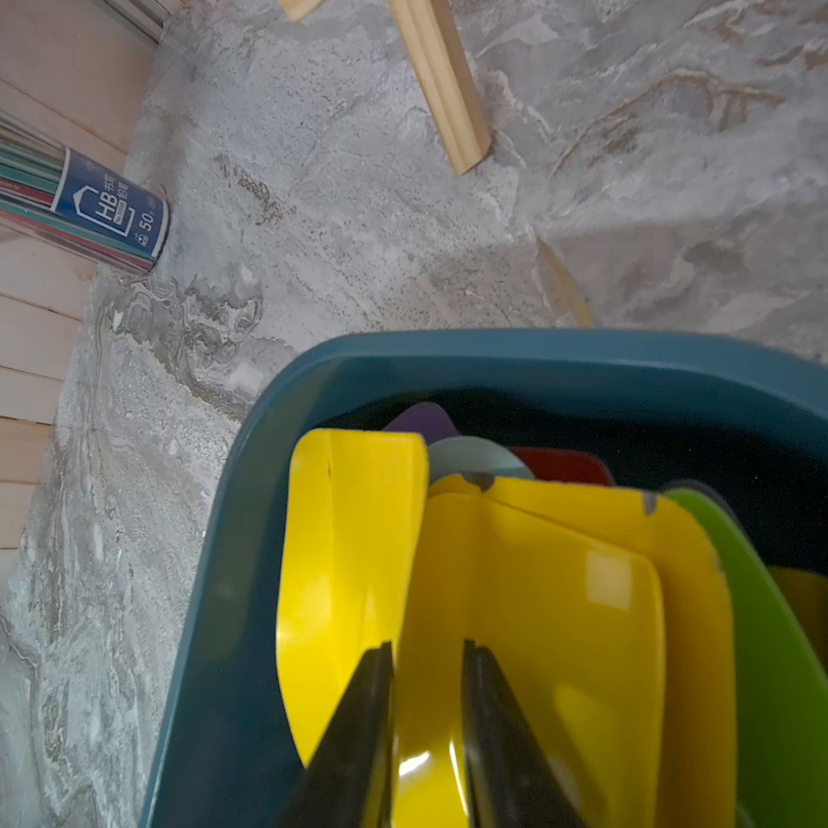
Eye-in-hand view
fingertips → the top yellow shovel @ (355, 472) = 4.3 cm
